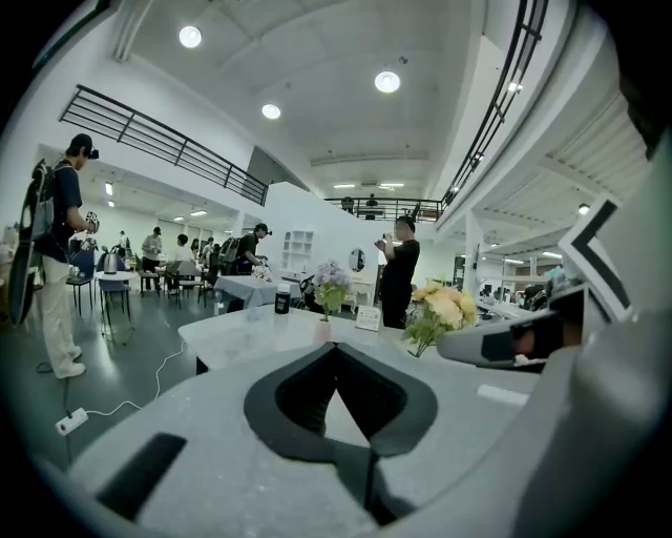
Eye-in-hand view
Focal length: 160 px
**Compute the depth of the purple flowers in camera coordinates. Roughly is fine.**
48 centimetres.

